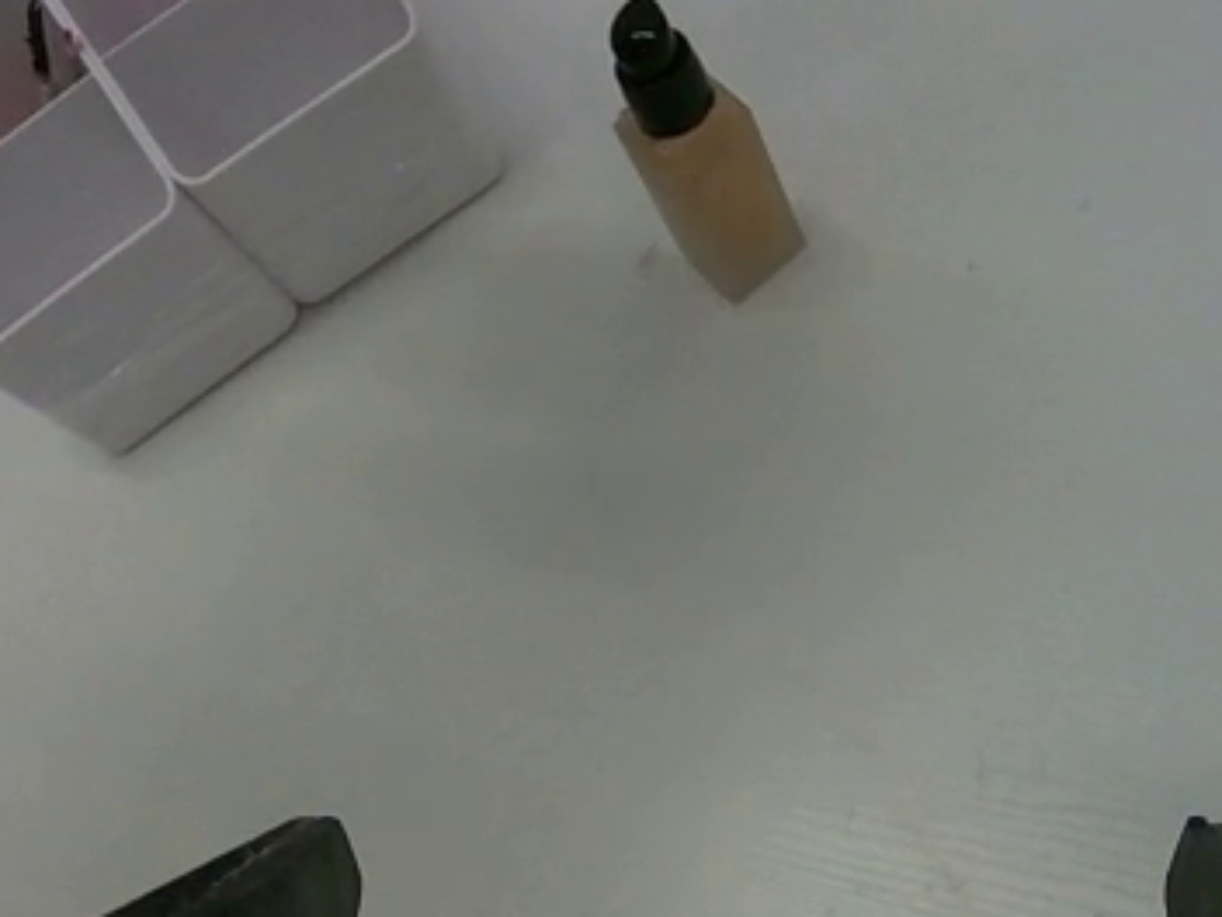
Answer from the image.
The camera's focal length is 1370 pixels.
Operator: Give your best guess for how wide the bottle is. In mm, please. Tell me briefly.
Robot: About 36 millimeters across.
Operator: Is the box farther from the camera than the bottle, or is it the other way around? Answer in a sentence.
Robot: It's the box.
